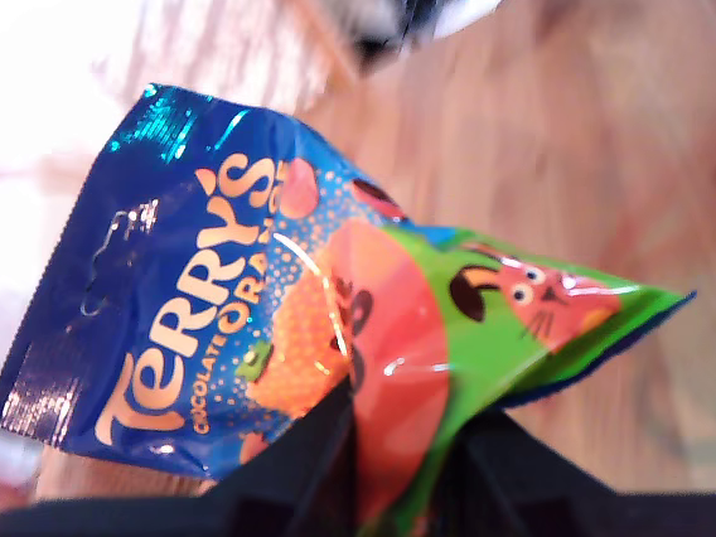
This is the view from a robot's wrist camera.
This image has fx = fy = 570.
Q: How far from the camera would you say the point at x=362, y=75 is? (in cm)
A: 67
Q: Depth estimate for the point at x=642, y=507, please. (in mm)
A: 55
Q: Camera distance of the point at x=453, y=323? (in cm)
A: 10
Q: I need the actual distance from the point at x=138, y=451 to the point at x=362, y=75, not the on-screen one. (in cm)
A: 60
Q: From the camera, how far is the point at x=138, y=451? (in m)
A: 0.14
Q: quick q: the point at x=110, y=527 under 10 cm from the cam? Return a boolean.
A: true
